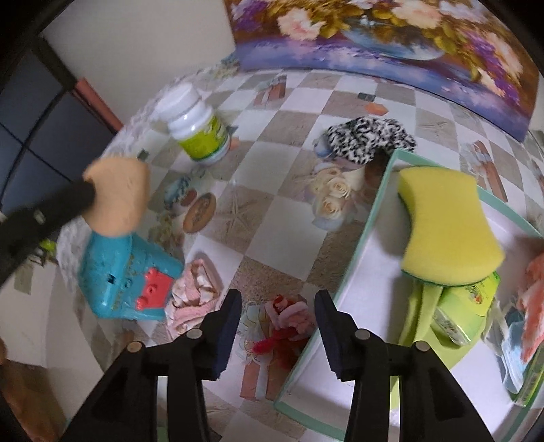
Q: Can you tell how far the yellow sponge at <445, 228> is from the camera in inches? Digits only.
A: 4.0
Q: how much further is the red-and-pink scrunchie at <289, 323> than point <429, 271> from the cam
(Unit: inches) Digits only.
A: 1.8
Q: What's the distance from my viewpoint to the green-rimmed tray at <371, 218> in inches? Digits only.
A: 5.4
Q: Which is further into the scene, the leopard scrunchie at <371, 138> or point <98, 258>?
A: leopard scrunchie at <371, 138>
